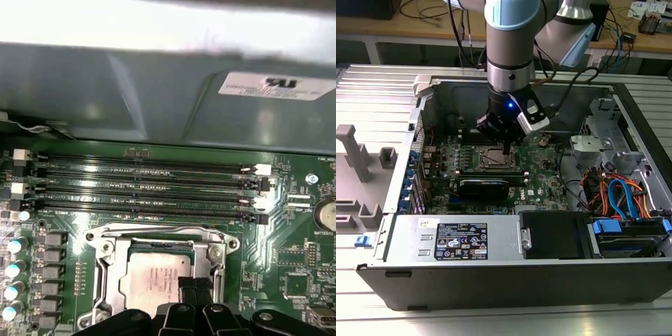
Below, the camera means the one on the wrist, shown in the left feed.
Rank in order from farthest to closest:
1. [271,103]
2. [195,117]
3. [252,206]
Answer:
[252,206] → [195,117] → [271,103]

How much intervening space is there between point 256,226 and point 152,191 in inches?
2.91

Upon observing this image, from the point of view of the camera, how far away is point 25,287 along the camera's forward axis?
0.179 meters

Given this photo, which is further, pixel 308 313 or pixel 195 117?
pixel 308 313

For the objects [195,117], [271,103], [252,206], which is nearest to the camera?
[271,103]

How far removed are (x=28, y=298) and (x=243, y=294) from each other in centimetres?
14.1

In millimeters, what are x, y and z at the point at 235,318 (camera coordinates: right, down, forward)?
(25, 56, 100)

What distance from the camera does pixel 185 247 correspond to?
0.585 feet

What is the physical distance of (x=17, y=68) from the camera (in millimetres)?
82

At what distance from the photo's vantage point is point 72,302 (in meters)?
0.179

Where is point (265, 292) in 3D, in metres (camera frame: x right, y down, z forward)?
(0.065, 0.083, 0.181)

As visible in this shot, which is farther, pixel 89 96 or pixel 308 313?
pixel 308 313

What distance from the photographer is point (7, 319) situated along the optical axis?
0.169m

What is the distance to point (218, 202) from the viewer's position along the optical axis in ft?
0.596

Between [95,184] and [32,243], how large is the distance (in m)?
0.057

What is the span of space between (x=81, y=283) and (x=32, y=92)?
128 mm

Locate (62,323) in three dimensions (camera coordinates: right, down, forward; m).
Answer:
(-0.068, 0.101, 0.178)

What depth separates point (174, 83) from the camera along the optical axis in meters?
0.081

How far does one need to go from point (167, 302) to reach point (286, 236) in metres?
0.089

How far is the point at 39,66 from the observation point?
0.262ft

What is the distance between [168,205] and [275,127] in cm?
8.7

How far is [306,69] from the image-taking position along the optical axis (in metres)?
0.065

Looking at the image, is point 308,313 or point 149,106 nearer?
point 149,106
